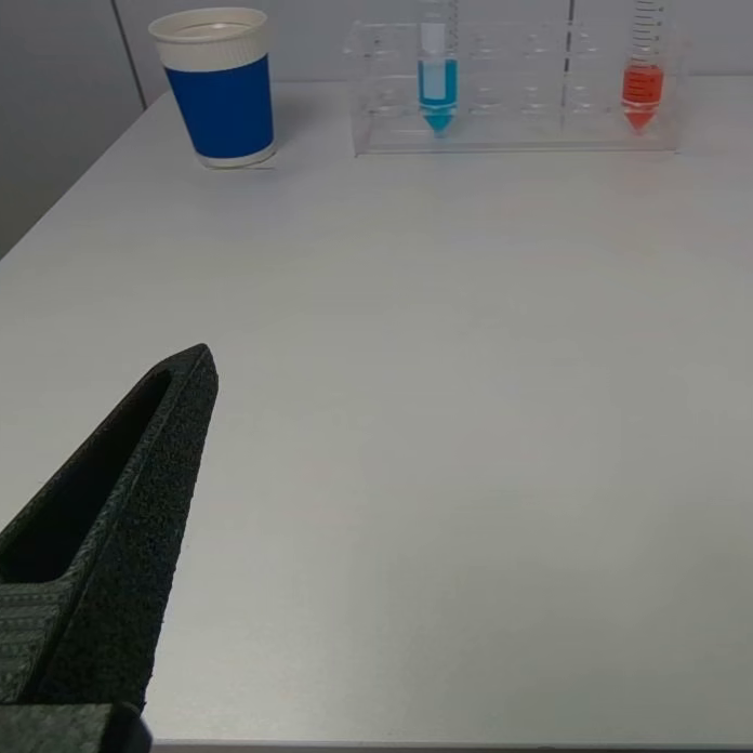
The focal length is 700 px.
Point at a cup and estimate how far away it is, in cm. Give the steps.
Pixel: (213, 39)
Edges: (173, 91), (270, 85)
Size in pixels = √((270 - 173)² + (91 - 85)²) = 97 px
Real size ≈ 6.5 cm
Depth = focal length × real size / size in pixels = 700 × 6.5 / 97 = 46.9 cm
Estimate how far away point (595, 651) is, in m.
0.23
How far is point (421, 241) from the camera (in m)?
0.42
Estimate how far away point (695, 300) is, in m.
0.37
